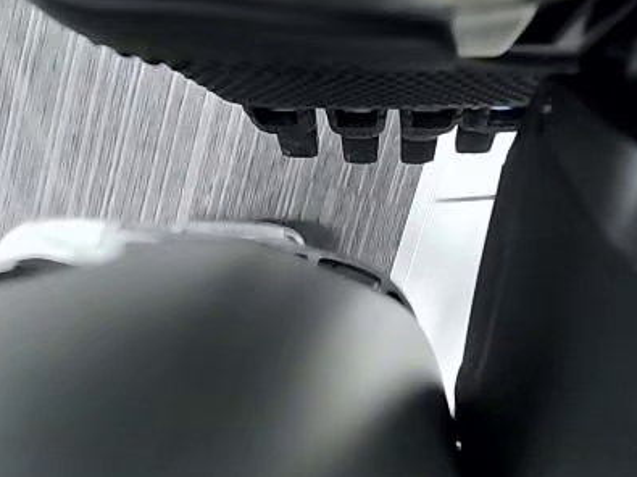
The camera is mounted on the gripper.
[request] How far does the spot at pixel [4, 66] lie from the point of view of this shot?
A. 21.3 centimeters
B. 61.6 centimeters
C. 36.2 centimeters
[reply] B.
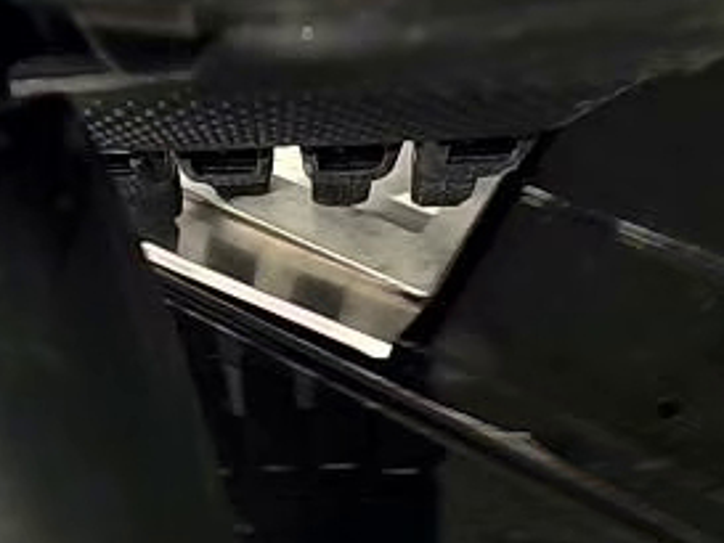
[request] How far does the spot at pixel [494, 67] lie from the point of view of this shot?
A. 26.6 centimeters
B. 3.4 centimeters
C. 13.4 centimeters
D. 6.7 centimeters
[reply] D.
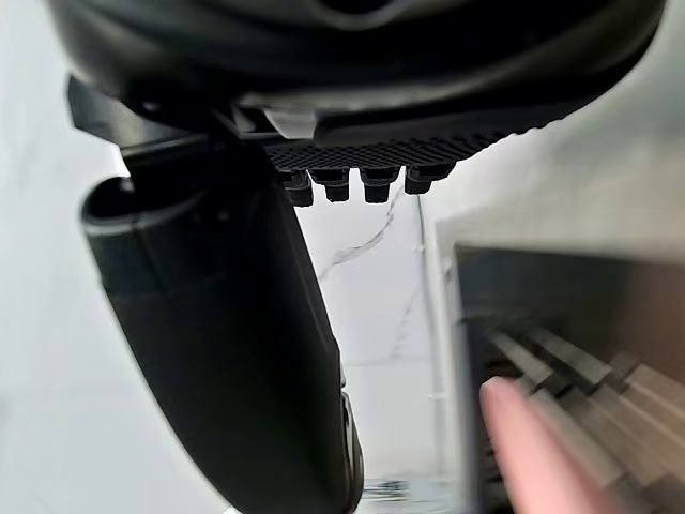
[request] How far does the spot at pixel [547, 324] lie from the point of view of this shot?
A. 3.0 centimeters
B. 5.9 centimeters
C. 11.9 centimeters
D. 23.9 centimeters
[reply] D.
